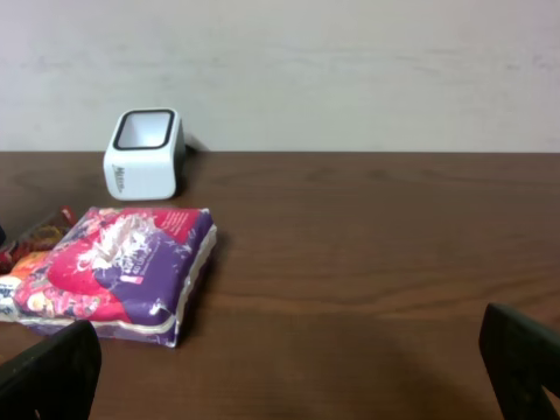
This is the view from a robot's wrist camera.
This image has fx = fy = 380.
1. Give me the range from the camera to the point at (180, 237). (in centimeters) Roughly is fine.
about 32 cm
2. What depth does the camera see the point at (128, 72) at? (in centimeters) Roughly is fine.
about 57 cm
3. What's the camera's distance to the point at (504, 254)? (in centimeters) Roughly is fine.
about 38 cm
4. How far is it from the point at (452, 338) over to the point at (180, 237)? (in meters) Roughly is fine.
about 0.23 m
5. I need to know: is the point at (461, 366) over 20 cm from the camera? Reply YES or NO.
YES
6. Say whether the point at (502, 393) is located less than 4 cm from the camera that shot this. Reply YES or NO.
NO
